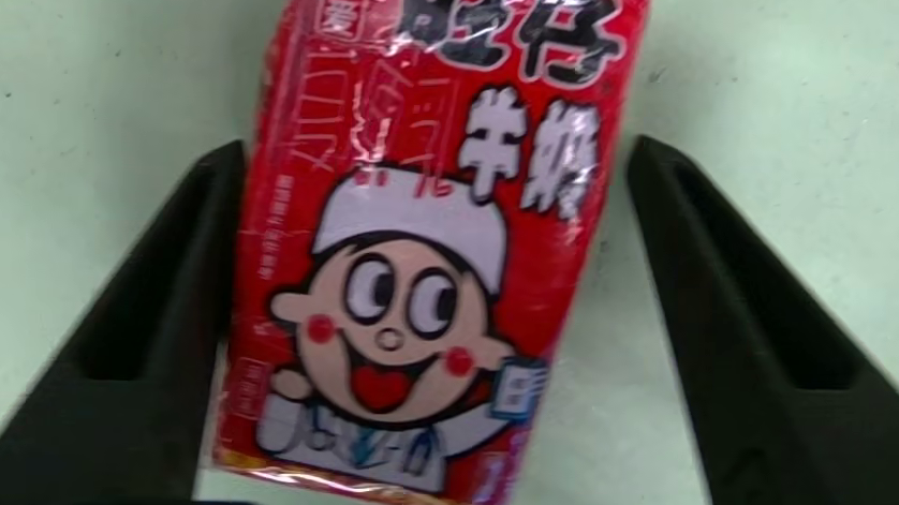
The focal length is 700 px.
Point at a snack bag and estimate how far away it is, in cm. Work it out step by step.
Location: (452, 50)
Edge pixels: (254, 156), (593, 232)
Span in the image = sqrt((593 - 254)**2 + (232 - 156)**2) = 347 px
Actual span ~ 4.5 cm
Distance from the camera = focal length * actual span / span in the image = 700 * 4.5 / 347 = 9.1 cm
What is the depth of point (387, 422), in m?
0.097
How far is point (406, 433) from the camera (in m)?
0.097
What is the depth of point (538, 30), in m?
0.085
